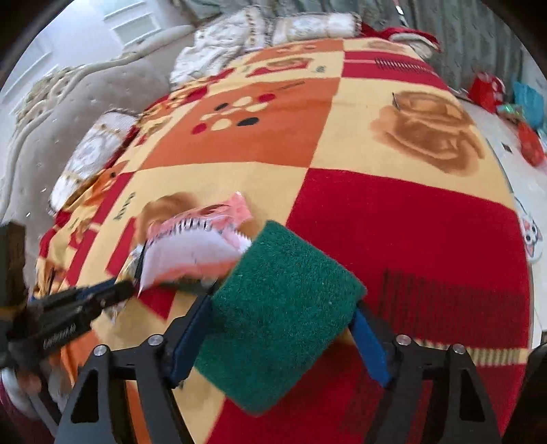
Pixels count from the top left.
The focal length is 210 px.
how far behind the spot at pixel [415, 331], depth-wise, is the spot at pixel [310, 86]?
about 180 millimeters
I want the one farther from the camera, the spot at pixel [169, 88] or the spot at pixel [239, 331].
the spot at pixel [169, 88]
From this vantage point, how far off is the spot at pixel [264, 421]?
about 101 millimeters
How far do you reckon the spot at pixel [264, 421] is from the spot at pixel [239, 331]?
about 72 millimeters
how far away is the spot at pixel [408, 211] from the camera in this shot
about 140 millimeters
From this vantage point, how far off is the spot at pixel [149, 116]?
about 791 millimeters
